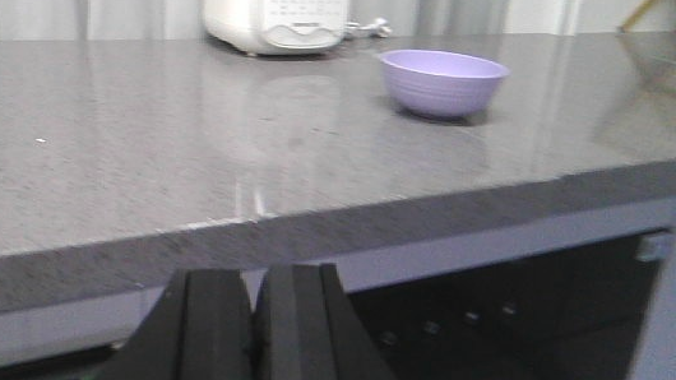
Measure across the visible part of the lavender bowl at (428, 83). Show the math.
Real size: about 11.4 cm
Edges: (384, 79), (495, 89)
Apparent size = sqrt((495 - 384)^2 + (89 - 79)^2) = 111 px
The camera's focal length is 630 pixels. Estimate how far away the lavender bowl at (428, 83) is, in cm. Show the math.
Distance from the camera = focal length * real size / apparent size = 630 * 11.4 / 111 = 64.7 cm
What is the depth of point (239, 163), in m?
0.536
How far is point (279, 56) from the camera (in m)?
0.953
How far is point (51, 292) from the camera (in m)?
0.402
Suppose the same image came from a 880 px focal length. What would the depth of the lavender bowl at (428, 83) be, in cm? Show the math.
Distance from the camera = focal length * real size / apparent size = 880 * 11.4 / 111 = 90.4 cm
